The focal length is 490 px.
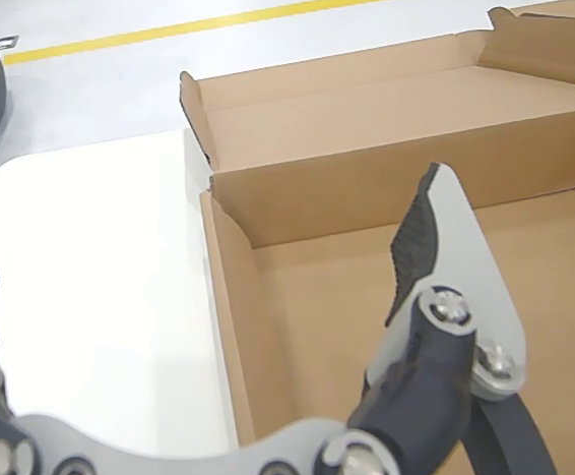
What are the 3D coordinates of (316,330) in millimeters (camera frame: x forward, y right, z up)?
(332, 17, -57)

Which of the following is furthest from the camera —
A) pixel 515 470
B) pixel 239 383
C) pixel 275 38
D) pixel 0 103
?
pixel 275 38

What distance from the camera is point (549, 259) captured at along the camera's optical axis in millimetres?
366

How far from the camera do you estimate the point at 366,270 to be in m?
0.361

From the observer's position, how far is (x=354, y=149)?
34.9 cm

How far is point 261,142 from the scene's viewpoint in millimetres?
386

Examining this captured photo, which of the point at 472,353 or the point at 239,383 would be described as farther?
the point at 239,383

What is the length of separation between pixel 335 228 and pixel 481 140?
0.381 ft

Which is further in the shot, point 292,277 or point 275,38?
point 275,38

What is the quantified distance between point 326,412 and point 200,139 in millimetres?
190

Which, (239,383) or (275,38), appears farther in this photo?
(275,38)

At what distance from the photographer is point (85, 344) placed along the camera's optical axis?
333 mm

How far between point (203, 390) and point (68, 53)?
1907 mm

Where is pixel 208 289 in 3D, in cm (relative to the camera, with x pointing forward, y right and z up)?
(36.7, -5.7, -3.8)

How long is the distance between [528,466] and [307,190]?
27.9cm

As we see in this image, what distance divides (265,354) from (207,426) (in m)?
0.061

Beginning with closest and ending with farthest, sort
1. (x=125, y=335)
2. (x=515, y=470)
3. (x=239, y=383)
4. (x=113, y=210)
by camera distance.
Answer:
(x=515, y=470)
(x=239, y=383)
(x=125, y=335)
(x=113, y=210)

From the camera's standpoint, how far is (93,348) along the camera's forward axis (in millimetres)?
331

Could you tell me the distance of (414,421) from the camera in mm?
77

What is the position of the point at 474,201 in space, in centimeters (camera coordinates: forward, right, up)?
(39.0, 13.4, 2.7)

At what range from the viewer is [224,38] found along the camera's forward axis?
1.839 m

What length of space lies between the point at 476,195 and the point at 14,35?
2.242 m

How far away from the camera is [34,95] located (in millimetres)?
1645
